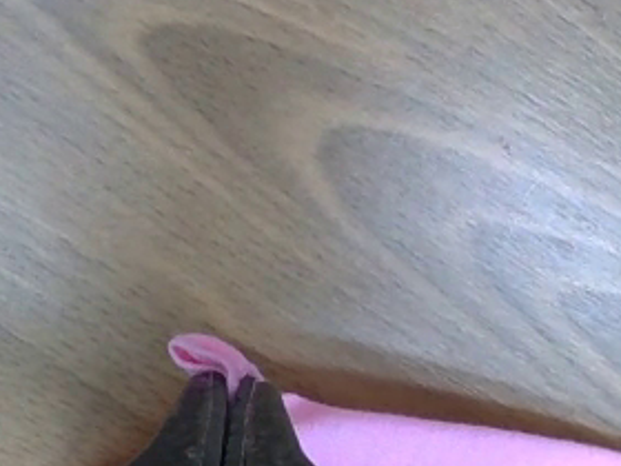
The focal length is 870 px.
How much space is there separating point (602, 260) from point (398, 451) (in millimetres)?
54

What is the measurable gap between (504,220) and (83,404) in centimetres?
8.7

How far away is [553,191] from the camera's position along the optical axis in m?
0.164

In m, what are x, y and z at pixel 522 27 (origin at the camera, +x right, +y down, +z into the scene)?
(0.037, -0.036, 0.157)

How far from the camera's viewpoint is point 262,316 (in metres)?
0.163

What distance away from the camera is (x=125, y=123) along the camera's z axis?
152 millimetres

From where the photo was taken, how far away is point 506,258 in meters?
0.166

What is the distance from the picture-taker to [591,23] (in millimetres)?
158

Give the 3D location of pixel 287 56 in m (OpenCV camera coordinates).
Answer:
(-0.004, -0.030, 0.153)

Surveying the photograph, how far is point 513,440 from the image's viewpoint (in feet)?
0.568

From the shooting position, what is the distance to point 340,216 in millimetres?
161

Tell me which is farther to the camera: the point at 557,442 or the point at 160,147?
the point at 557,442

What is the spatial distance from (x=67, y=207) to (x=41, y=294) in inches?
0.68

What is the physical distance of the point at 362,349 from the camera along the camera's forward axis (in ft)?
0.549

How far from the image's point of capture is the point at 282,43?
0.152 m

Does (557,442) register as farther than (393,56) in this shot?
Yes

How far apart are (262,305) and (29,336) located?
44 millimetres

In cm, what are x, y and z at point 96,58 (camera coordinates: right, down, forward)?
(-3.7, -2.9, 14.9)

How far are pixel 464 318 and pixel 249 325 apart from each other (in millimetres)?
42

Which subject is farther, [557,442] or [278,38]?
[557,442]

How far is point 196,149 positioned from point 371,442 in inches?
2.58
